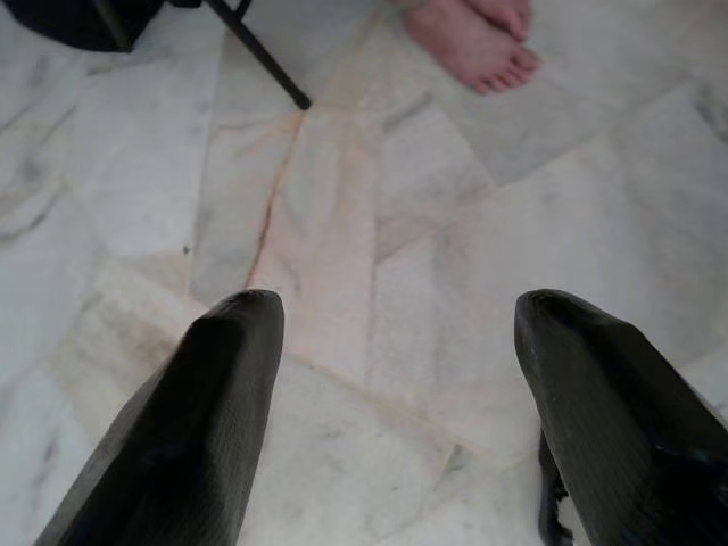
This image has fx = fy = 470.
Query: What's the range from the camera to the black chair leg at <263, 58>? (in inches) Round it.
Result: 28
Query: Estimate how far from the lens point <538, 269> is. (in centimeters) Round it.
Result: 63
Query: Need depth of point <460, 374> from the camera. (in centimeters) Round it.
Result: 62
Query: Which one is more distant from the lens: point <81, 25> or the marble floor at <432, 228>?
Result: point <81, 25>
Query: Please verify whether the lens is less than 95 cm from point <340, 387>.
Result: yep
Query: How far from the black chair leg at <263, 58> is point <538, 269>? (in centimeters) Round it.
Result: 52
